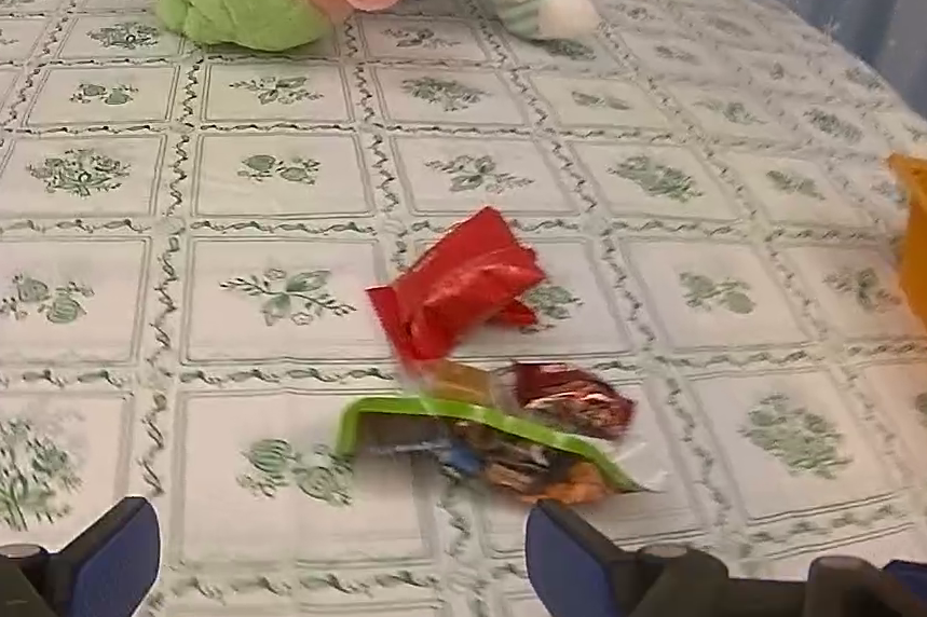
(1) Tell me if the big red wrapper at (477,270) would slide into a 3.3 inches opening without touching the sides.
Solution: yes
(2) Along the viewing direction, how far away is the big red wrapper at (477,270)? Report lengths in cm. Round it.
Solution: about 30 centimetres
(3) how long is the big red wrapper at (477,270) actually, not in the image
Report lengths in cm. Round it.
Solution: about 6 centimetres
